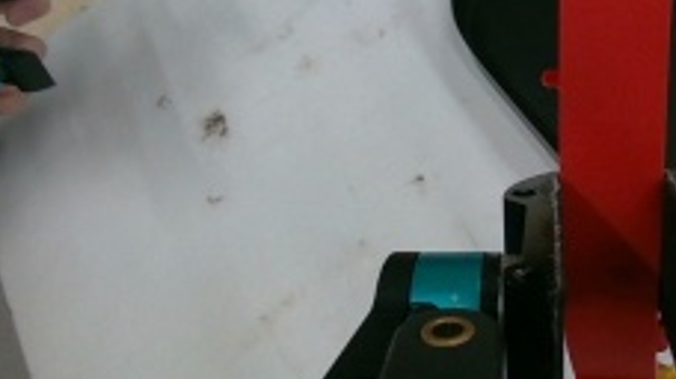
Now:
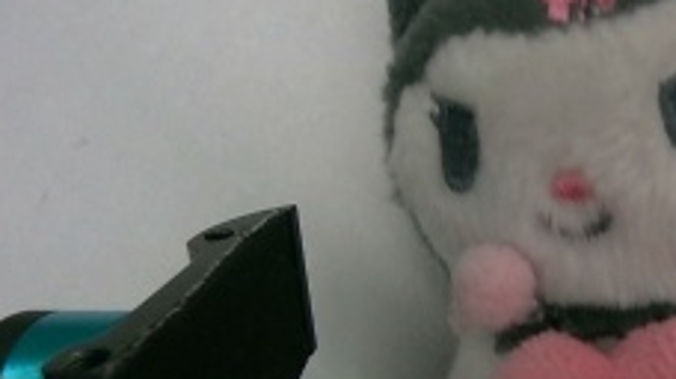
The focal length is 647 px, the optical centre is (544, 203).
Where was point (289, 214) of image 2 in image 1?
out of view
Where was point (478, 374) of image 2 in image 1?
out of view
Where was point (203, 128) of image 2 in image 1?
out of view
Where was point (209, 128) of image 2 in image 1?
out of view
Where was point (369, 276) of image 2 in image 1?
out of view
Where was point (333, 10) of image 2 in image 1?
out of view
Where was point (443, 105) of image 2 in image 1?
out of view
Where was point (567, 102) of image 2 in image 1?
out of view
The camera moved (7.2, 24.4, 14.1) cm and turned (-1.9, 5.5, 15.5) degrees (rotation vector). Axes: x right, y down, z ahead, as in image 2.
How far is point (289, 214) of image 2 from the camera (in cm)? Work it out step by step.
In image 1: out of view, so can't triangulate
Depth by eye ≈ 8.7 cm
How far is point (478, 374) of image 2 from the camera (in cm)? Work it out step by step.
In image 1: out of view, so can't triangulate
Depth by eye ≈ 6.4 cm
